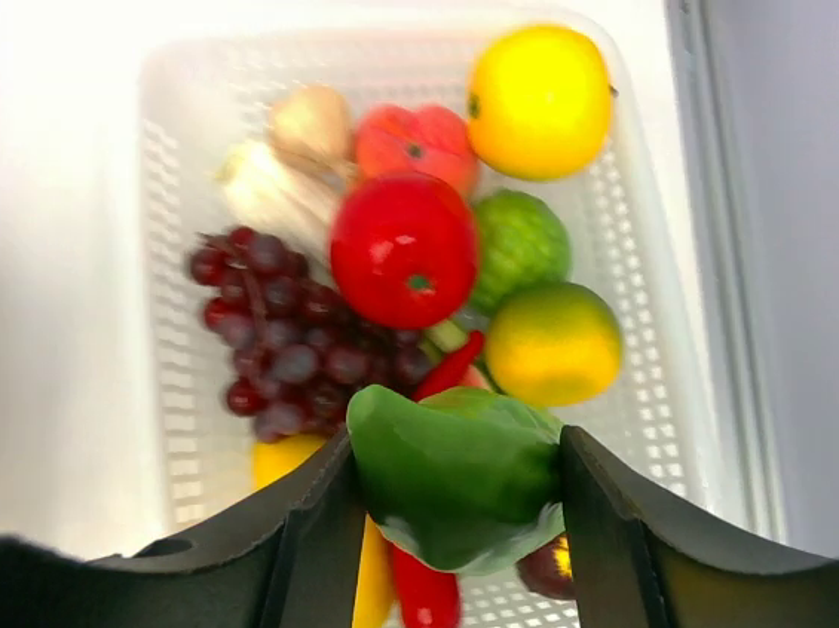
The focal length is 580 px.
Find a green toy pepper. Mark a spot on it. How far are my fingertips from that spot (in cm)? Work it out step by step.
Where the fingertips would meet: pixel (463, 438), depth ≈ 14.9 cm
Green toy pepper: pixel (459, 469), depth ≈ 11.8 cm
Ahead = object depth - fingertip depth = 11.8 - 14.9 = -3.1 cm
Right of the fingertips ≈ -0.1 cm
Down from the fingertips ≈ 0.2 cm
Total distance = √(ahead² + right² + down²) = √((-3.1)² + (-0.1)² + 0.2²) = 3.1 cm
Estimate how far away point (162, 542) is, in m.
0.077
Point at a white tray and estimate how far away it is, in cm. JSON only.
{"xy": [168, 89], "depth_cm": 28.8}
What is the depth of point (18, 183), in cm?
34.9
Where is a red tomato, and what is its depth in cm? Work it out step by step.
Pixel: (403, 245)
Edges: (403, 172), (403, 328)
Size in pixels = 328 - 172 = 156 px
Physical size ≈ 7.4 cm
Depth = focal length · physical size / size in pixels = 580 · 7.4 / 156 = 27.5 cm
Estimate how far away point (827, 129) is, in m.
0.401
